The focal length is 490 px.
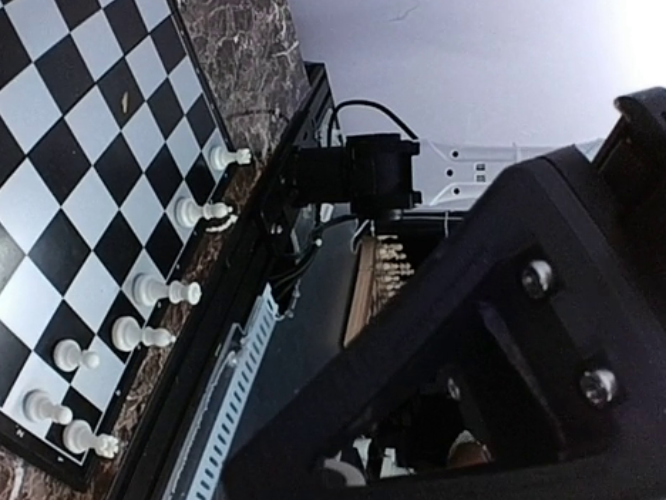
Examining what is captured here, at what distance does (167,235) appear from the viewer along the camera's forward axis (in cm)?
30.1

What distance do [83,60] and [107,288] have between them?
0.404ft

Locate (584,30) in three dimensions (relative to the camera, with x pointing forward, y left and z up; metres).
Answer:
(0.557, -0.340, 0.296)

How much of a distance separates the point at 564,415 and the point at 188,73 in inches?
12.56

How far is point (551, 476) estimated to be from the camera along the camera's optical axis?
6.5 centimetres

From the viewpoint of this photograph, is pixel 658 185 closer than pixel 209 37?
Yes

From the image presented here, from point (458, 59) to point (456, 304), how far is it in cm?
62.9

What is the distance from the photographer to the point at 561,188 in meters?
0.08

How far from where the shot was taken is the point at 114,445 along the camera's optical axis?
0.21 meters

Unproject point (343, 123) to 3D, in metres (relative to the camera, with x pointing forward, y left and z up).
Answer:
(0.738, -0.017, 0.195)

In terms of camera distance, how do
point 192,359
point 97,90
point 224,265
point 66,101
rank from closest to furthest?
point 66,101 < point 97,90 < point 192,359 < point 224,265

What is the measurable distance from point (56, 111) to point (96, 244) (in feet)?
0.24

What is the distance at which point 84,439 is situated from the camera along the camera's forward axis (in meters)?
0.21

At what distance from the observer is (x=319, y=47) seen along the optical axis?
0.65m

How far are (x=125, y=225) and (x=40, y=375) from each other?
9.9 cm

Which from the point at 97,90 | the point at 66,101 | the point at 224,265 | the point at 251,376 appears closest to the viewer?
the point at 66,101

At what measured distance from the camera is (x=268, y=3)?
1.576 ft

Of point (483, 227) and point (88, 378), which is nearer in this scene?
point (483, 227)

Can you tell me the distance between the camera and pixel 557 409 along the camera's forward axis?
7.3 centimetres

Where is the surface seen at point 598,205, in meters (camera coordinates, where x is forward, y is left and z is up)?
(0.079, -0.048, 0.008)

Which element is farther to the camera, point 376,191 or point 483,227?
point 376,191

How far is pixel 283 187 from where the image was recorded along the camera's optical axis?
501 mm

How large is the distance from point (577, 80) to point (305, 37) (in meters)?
0.39
